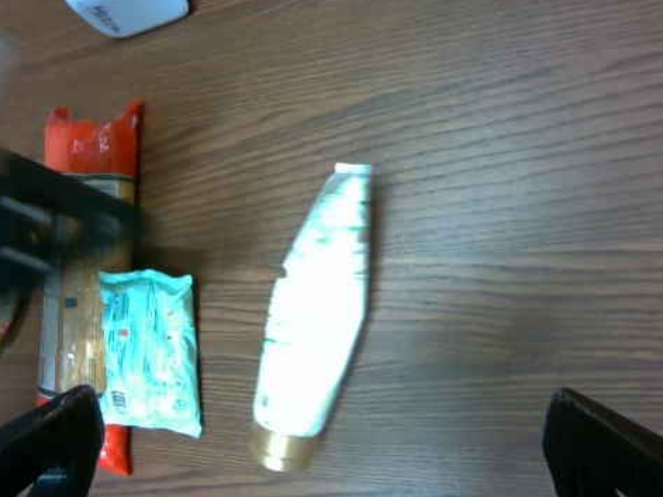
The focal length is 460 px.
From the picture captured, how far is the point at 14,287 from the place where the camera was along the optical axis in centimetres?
19.1

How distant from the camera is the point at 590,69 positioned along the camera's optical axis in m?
0.29

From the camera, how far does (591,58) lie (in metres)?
0.29

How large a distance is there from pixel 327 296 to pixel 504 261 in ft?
0.40

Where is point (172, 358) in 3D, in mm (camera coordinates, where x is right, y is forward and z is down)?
(-124, 353, 85)

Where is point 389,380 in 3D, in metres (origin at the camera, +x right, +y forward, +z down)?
(0.041, 0.328, 0.095)

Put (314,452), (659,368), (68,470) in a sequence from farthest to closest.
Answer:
(314,452) > (659,368) > (68,470)

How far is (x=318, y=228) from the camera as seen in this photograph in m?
0.31

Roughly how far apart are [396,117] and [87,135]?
9.76 inches

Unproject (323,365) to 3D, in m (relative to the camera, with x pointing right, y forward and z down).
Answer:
(-0.006, 0.312, 0.080)

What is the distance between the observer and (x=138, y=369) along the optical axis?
0.35 metres

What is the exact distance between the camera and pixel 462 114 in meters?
0.32

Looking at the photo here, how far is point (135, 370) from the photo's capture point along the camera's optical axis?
35.0 cm

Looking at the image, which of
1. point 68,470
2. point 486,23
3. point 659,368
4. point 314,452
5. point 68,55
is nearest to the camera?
point 68,470

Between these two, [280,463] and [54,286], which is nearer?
[280,463]

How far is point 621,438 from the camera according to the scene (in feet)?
0.24

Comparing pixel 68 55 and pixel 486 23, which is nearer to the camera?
pixel 486 23

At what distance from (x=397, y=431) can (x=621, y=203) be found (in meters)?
0.21

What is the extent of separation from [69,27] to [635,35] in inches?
18.33

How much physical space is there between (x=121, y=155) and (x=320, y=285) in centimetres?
20.6

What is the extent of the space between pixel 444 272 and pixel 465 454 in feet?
0.41

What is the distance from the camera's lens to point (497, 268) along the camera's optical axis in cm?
30.9

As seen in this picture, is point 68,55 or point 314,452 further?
point 68,55
